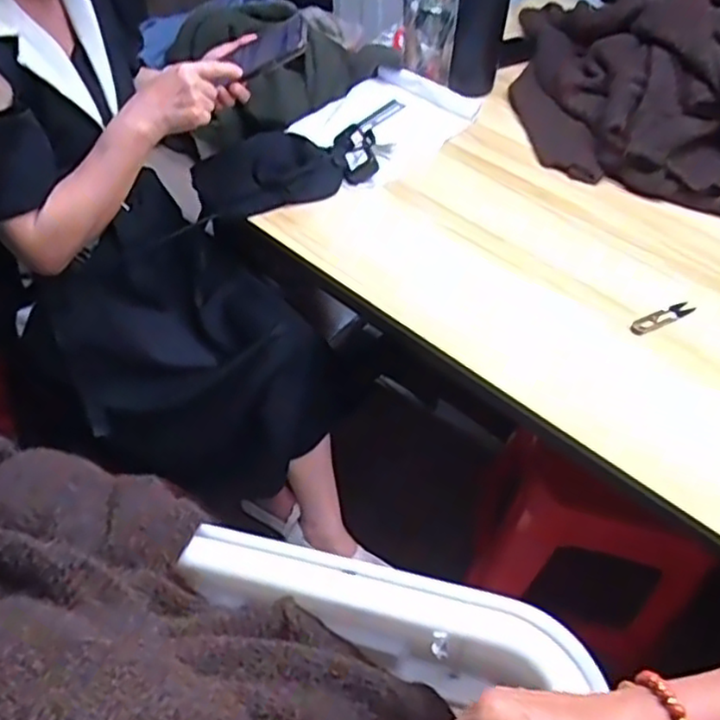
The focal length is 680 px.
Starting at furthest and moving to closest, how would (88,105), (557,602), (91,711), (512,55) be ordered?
(512,55)
(557,602)
(88,105)
(91,711)

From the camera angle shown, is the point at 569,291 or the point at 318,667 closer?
the point at 318,667

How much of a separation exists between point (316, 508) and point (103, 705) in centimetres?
76.5

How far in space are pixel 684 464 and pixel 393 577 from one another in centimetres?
41.0

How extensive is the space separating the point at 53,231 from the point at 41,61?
0.596 feet

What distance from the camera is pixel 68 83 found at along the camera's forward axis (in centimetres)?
77.0

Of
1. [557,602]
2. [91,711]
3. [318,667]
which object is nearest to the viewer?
[91,711]

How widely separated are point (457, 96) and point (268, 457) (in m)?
0.692

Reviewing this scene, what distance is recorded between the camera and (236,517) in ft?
4.471

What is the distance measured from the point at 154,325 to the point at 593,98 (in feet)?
2.433

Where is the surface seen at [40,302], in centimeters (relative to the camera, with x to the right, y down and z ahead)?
(-42.3, -7.6, 90.2)

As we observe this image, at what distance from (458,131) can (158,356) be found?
626 mm

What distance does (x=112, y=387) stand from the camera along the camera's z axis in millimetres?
985

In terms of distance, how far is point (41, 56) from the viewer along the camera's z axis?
74.1cm

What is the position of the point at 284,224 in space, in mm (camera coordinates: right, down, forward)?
(-106, -190, 955)

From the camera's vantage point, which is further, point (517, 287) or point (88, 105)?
point (517, 287)

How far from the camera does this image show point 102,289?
0.936 m

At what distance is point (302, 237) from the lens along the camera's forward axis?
954 millimetres

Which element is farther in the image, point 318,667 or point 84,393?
point 84,393

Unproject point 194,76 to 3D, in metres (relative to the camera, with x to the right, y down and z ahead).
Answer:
(-0.190, -0.325, 0.783)

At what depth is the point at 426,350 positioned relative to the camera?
0.864m

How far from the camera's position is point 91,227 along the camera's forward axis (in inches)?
31.75

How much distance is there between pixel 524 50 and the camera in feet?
3.929
